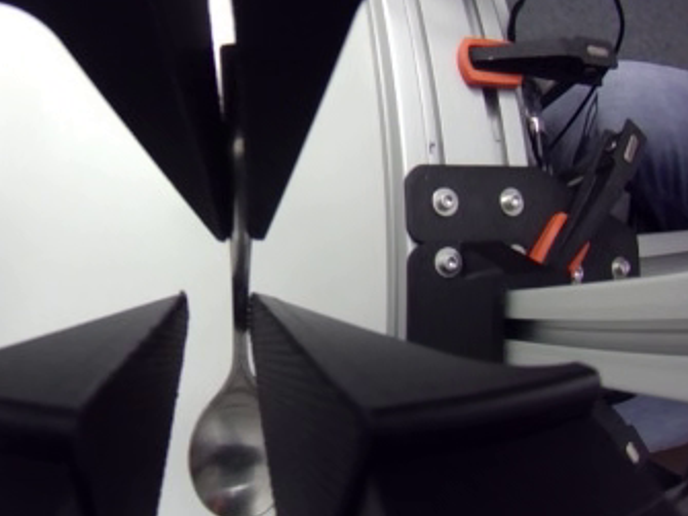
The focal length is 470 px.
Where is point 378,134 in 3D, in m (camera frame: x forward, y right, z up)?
(0.278, 0.023, 0.074)

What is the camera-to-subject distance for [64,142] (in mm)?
245

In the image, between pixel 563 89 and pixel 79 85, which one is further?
pixel 563 89

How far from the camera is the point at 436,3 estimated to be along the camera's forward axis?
25.3 centimetres

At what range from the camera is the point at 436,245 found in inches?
9.04

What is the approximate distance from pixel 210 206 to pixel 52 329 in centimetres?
20.5

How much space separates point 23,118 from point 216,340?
19.3 cm

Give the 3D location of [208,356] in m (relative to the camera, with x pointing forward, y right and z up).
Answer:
(0.251, -0.073, -0.057)

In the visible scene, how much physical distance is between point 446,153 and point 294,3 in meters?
0.195

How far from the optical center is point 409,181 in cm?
23.2

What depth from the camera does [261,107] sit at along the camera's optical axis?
77 mm

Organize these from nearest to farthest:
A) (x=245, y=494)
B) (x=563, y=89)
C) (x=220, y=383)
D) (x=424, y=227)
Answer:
(x=245, y=494) → (x=424, y=227) → (x=220, y=383) → (x=563, y=89)

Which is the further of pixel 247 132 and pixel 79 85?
pixel 79 85

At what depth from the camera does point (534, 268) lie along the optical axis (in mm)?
191

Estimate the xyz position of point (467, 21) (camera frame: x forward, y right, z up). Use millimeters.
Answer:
(256, 84, 139)

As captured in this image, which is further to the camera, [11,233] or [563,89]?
[563,89]

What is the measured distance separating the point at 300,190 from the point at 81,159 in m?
0.137

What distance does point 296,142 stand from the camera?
0.278 ft

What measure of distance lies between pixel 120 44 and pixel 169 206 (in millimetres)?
203

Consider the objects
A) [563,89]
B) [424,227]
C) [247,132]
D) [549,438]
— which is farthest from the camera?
[563,89]

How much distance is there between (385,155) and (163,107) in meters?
0.215

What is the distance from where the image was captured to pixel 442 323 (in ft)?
0.680

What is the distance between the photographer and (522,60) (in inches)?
9.20
